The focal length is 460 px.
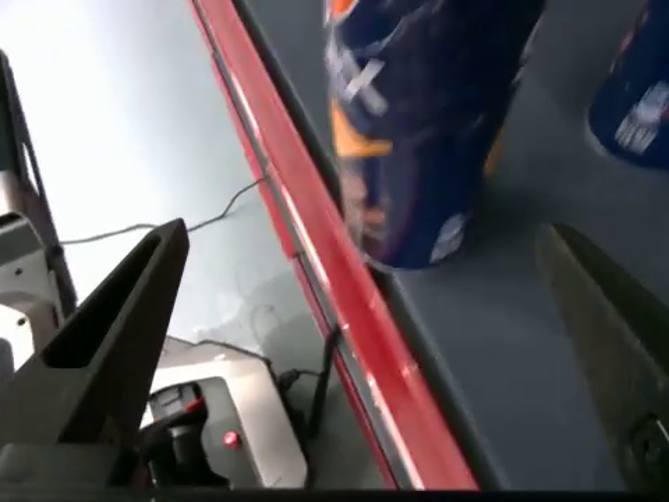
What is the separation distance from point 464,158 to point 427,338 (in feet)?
0.29

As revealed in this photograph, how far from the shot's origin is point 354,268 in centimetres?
23.5

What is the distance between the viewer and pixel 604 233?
22.0 cm

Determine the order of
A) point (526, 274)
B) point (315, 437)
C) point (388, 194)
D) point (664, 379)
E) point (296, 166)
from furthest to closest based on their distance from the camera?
point (315, 437)
point (296, 166)
point (526, 274)
point (388, 194)
point (664, 379)

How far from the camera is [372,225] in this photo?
19.1cm

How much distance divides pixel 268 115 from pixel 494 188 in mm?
150

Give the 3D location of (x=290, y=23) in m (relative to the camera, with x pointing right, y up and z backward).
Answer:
(-0.030, 0.158, -0.318)

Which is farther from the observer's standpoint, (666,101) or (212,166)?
(212,166)

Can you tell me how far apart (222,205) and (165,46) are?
2.345 ft

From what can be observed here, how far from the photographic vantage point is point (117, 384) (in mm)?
83

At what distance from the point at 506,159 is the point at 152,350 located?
0.21 metres

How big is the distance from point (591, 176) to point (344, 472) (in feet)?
3.08

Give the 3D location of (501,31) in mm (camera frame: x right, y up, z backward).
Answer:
(40, 52, -110)

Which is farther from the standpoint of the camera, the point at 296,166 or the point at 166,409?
the point at 166,409

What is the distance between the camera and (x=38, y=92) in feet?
5.23

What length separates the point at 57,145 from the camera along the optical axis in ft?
4.84

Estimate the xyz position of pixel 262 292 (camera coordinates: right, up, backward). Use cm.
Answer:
(-18.7, -10.8, -119.7)

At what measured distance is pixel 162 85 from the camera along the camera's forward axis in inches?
59.63

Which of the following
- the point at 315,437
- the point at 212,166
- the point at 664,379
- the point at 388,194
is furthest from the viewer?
the point at 212,166

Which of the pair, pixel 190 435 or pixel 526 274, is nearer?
pixel 526 274

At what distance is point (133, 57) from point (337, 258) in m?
1.66

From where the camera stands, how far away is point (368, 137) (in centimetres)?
14.7

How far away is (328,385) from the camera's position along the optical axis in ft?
3.54
